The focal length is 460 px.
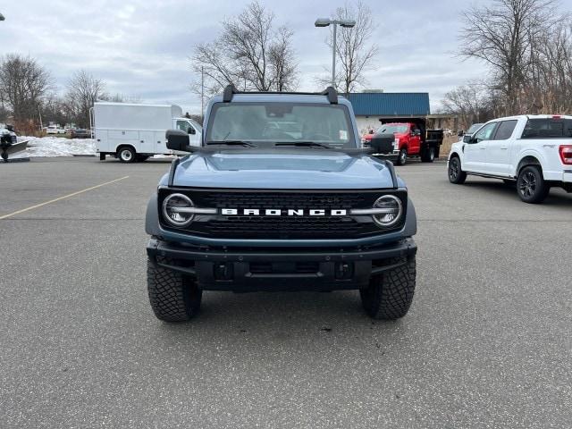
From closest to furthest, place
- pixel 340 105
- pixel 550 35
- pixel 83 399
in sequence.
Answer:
1. pixel 83 399
2. pixel 340 105
3. pixel 550 35

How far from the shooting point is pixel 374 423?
2477 millimetres

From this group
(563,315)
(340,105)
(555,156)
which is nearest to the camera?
(563,315)

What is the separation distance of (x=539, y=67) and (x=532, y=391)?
34163 millimetres

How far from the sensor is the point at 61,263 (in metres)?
5.41

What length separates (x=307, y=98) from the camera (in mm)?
4961

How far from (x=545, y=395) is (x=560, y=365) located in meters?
0.46

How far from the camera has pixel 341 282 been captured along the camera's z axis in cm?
308

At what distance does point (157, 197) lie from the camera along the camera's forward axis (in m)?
3.14

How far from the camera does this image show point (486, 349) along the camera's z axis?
3.31m

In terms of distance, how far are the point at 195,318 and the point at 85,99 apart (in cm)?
7739

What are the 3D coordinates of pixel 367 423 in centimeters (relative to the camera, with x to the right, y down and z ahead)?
(44, 112, 248)

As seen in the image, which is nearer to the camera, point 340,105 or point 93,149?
point 340,105

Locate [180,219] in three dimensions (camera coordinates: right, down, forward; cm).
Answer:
(-71, 3, 309)

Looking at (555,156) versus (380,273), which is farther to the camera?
(555,156)

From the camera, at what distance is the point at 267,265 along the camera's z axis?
301cm

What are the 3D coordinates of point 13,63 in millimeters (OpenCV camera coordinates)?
(-33467, -18519, 56719)

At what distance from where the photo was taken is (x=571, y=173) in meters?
8.77

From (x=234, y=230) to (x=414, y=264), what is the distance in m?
1.37

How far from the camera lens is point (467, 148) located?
12.4 metres

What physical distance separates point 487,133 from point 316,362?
10134 millimetres

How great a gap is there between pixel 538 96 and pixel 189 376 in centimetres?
2682

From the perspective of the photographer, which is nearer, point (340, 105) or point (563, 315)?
point (563, 315)
